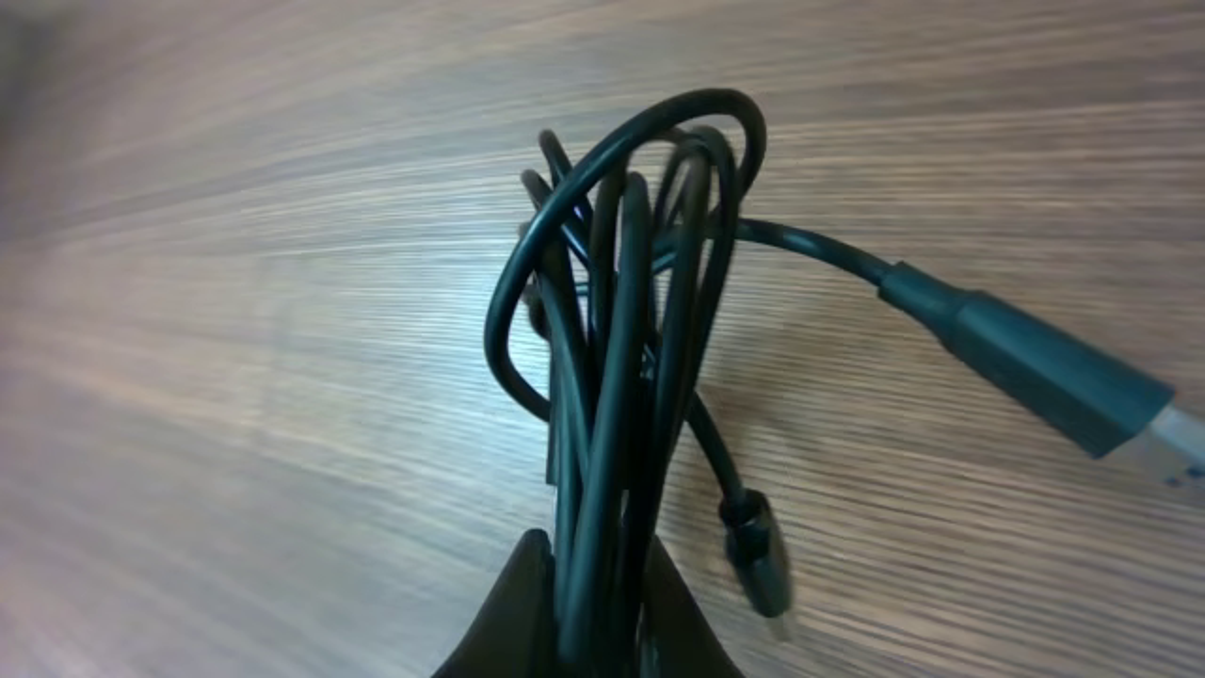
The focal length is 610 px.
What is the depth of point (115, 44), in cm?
55.4
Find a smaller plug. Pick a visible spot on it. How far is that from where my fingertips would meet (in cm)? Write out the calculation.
Where the fingertips would meet: pixel (595, 562), depth ≈ 9.5 cm
Smaller plug: pixel (755, 547), depth ≈ 17.1 cm
Forward = object depth − fingertip depth = 17.1 − 9.5 = 7.6 cm
Right of the fingertips ≈ 4.5 cm
Down from the fingertips ≈ 2.4 cm
Total distance = √(forward² + right² + down²) = √(7.6² + 4.5² + 2.4²) = 9.2 cm
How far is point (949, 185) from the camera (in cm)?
17.5
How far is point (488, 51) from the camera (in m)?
0.290
